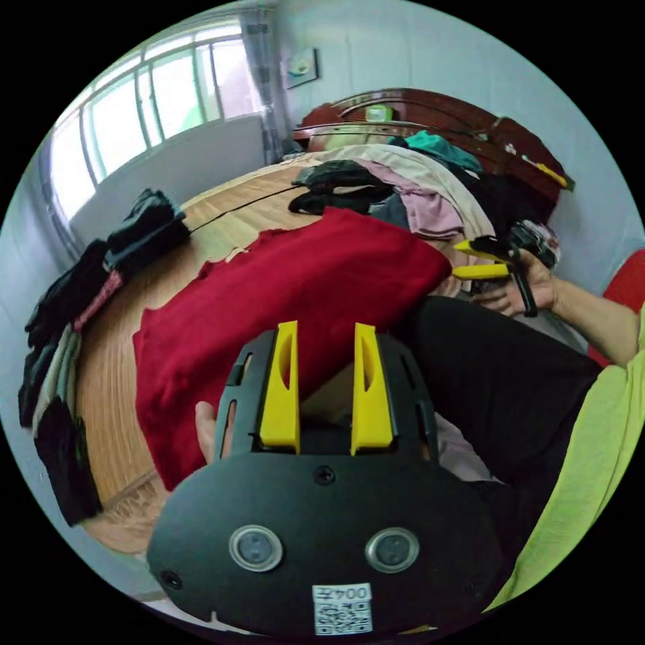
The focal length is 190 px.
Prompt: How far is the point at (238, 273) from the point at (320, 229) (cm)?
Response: Estimated: 25.9 centimetres.

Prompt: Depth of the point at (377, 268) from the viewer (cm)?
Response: Somewhere near 36.8 centimetres.

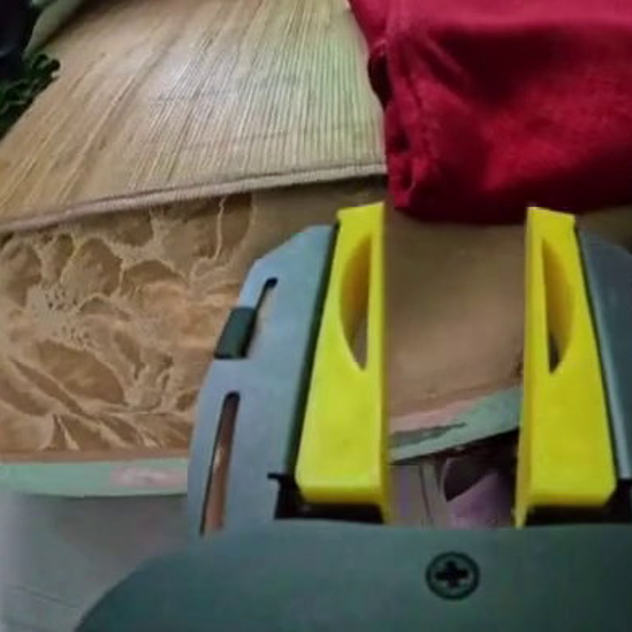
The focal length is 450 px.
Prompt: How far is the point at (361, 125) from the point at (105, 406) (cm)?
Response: Estimated: 29.9 centimetres.

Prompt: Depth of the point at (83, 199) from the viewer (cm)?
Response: Somewhere near 32.0 centimetres.

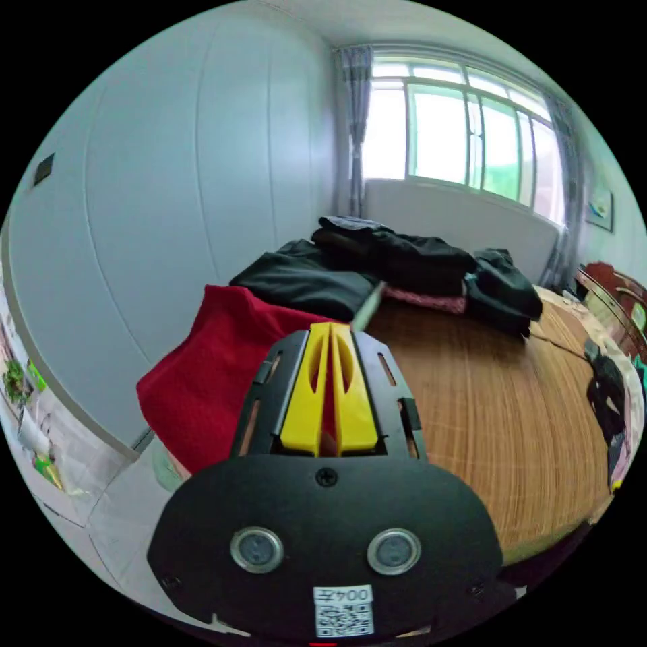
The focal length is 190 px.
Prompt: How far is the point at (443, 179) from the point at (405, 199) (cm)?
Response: Estimated: 62.0 centimetres.

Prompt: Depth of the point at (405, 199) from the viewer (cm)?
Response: Somewhere near 210.4 centimetres.

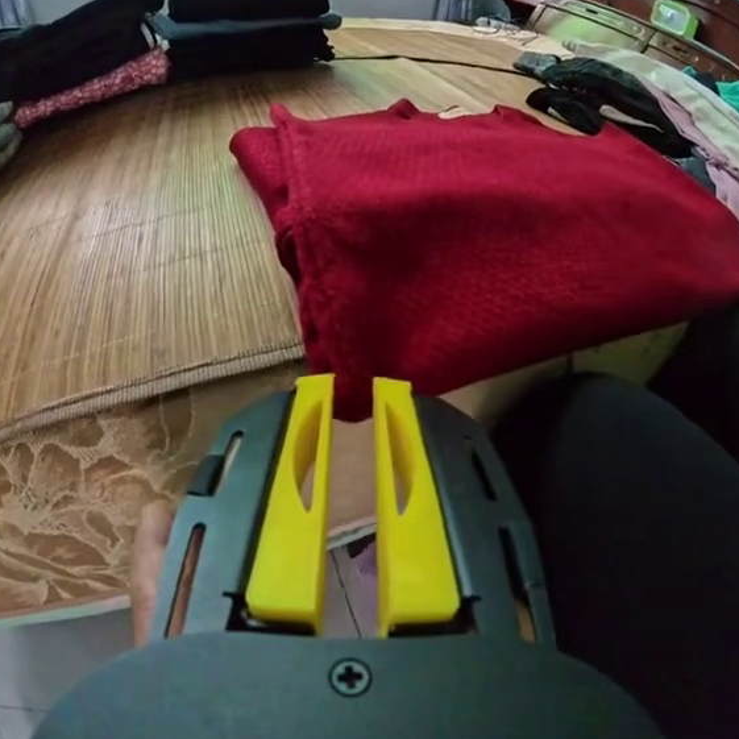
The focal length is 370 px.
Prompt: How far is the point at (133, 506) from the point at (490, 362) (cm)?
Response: Estimated: 28.5 centimetres.

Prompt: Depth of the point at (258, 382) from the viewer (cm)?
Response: Somewhere near 24.9 centimetres.

